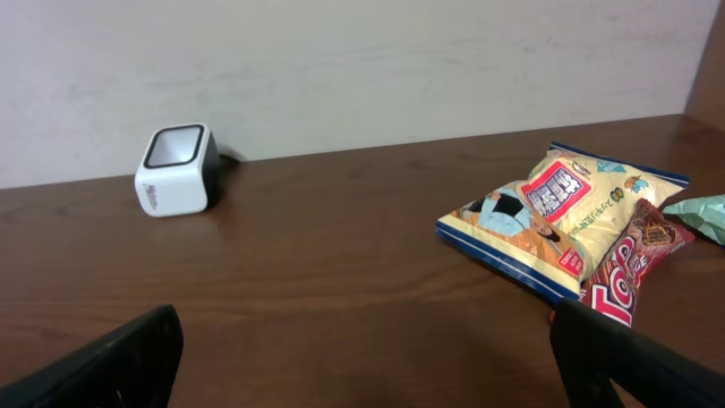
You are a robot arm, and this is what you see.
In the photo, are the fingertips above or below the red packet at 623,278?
Below
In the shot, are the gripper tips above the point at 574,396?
Yes
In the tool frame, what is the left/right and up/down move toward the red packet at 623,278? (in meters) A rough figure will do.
Right by 0.21 m / down by 0.10 m
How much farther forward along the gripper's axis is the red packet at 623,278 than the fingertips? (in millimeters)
Around 165 mm
